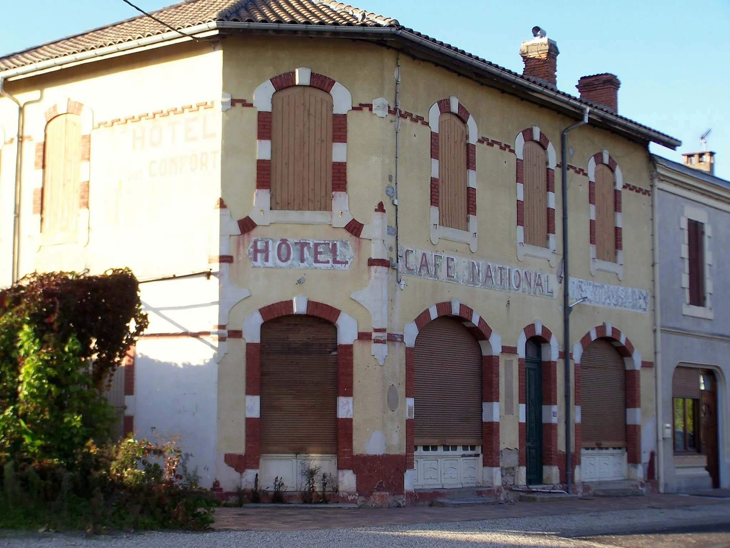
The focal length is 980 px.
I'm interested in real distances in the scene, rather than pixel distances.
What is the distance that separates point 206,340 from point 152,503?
4240 millimetres

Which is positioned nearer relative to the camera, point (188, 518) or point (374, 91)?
point (188, 518)

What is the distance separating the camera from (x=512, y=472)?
18.8 meters

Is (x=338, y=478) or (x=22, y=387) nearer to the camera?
(x=22, y=387)

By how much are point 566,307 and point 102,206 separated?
9.58 metres

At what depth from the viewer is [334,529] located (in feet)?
41.8

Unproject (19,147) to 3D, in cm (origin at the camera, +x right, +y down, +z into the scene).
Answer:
(-668, -245, 1897)

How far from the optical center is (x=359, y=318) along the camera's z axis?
1634 centimetres

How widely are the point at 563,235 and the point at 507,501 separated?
19.2ft

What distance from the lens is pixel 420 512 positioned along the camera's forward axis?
50.5ft

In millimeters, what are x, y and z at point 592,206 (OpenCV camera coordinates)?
(5049, -1501, 21781)

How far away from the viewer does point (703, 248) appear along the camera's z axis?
82.6 feet

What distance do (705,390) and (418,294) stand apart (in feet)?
37.6

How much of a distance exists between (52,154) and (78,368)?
6.54m

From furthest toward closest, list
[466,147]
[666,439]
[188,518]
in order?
[666,439]
[466,147]
[188,518]

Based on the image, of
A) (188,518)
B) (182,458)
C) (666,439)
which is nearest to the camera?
(188,518)

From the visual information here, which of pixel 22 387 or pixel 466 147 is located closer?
pixel 22 387

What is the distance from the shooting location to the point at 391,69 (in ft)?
55.9

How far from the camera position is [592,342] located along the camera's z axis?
70.9 feet

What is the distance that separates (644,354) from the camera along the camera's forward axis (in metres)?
22.8

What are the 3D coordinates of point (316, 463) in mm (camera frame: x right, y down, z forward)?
(-794, 3116, 16125)

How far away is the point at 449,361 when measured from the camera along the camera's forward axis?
59.2 feet

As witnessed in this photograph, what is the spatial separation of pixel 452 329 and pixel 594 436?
209 inches
